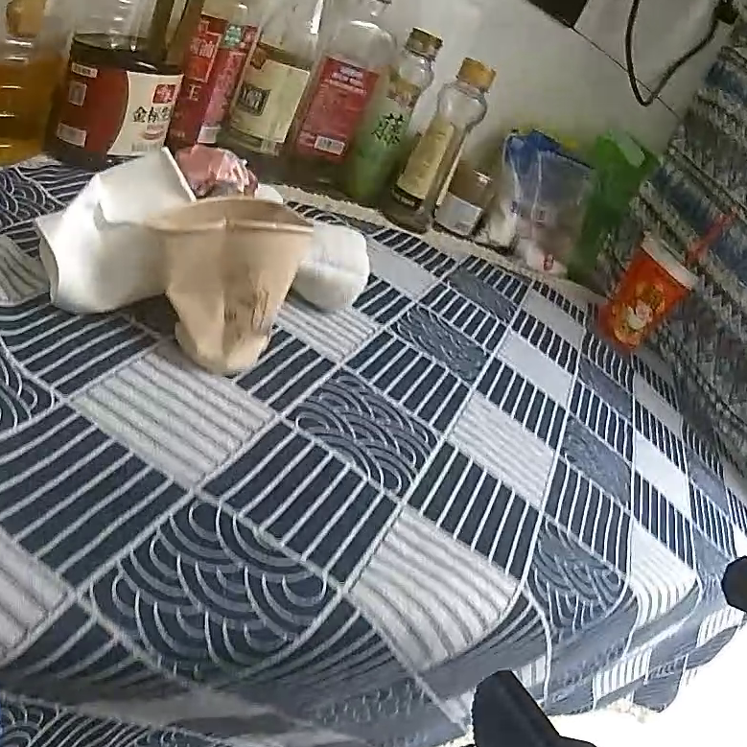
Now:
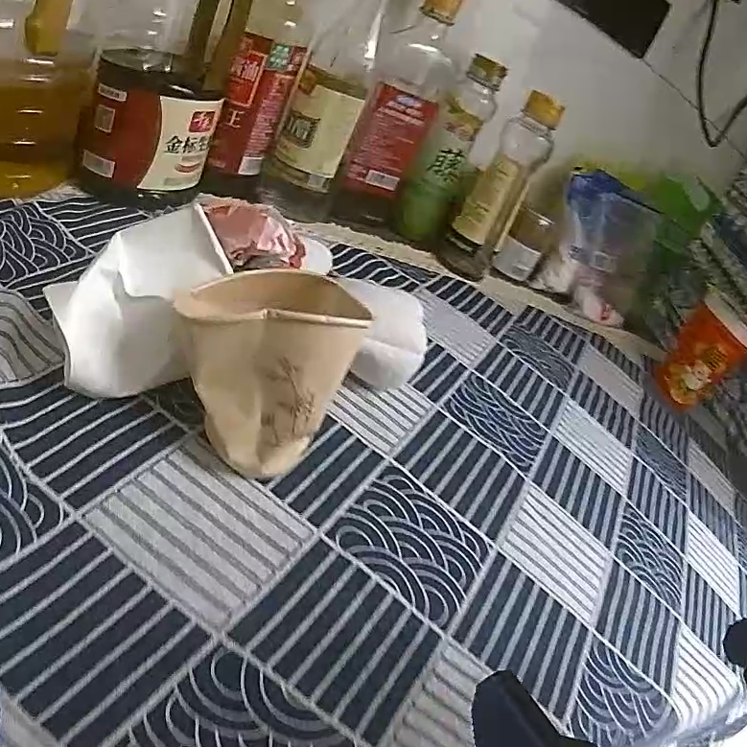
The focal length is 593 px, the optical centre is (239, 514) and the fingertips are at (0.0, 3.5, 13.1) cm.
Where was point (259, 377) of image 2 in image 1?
[221, 279]
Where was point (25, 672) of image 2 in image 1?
[23, 518]
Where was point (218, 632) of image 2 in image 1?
[193, 488]
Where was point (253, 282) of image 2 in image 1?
[214, 206]
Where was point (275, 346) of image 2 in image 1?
[234, 251]
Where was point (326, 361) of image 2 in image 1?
[278, 261]
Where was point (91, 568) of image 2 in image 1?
[79, 439]
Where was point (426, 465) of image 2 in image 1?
[375, 371]
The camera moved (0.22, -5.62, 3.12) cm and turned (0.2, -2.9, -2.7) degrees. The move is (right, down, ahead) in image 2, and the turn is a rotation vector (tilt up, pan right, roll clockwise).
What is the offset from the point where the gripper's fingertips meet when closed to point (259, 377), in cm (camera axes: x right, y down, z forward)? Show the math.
Same point in image 1: (221, 279)
Lens distortion: too large to triangulate
Depth by eye: about 24.0 cm
Right of the camera = (x - centre x) * depth / focal length = (259 - 239) * 24.0 / 593 = 0.8 cm
Down from the camera = (y - centre y) * depth / focal length = (377 - 514) * 24.0 / 593 = -5.5 cm
From the fingertips = (right, down, depth) - fingertips = (0.8, -5.5, 24.0) - (0.0, 3.5, 13.1) = (0.8, -9.0, 10.9) cm
Between the fingers? no
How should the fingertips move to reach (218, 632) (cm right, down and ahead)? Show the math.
Same point in image 1: (193, 488)
Lens distortion: small
Without the rotation = (193, 488) rotated by (-0.2, 2.9, 2.7) degrees = (224, 489)
Parallax in y = 489 - 632 = -143 px
Pixels from centre = 489 - 514 = -25 px
Depth = (focal length * move down - pixels from centre * move ahead) / parallax = (593 * (-5.62) - (-25) * 3.12) / (-143) = (-3332.66 - (-78)) / (-143) = -3254.66 / (-143) = 22.8 cm
Right of the camera = (x - centre x) * depth / focal length = (218 - 239) * 22.8 / 593 = -0.8 cm
Down from the camera = (y - centre y) * depth / focal length = (632 - 514) * 22.8 / 593 = 4.5 cm
From the fingertips = (right, down, depth) - fingertips = (-0.8, 4.5, 22.8) - (0.0, 3.5, 13.1) = (-0.8, 1.0, 9.7) cm
Between the fingers? no
